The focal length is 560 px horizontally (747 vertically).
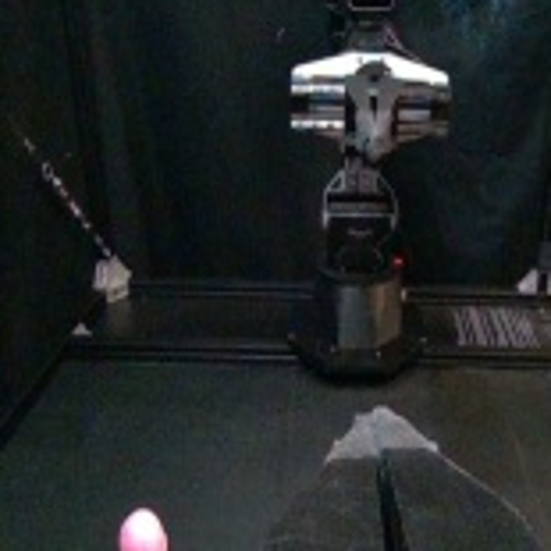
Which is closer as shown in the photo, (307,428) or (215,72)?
(307,428)

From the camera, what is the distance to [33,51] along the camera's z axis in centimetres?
92.0

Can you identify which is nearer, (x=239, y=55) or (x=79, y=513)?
(x=79, y=513)

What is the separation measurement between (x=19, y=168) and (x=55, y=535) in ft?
1.445

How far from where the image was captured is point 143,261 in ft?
3.696

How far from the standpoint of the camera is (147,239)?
1.120 m

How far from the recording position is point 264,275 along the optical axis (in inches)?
43.10

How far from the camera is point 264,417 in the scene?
2.379ft

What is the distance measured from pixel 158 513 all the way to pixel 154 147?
60.2cm

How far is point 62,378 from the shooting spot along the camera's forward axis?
0.870m

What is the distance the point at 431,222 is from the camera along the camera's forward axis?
3.349ft

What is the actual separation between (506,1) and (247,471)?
0.716 meters

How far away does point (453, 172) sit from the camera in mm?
993

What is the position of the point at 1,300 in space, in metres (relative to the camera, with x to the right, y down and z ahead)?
(-0.381, 0.028, 0.829)

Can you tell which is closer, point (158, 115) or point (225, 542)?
point (225, 542)

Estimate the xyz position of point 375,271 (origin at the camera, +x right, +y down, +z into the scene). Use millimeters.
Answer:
(141, -4, 773)

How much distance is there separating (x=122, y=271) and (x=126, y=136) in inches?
7.35

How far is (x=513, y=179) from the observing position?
3.206 ft

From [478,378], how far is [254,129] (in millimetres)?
523

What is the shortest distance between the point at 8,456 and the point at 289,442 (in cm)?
35.1

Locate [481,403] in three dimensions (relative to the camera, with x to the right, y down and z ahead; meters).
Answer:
(0.277, 0.128, 0.714)
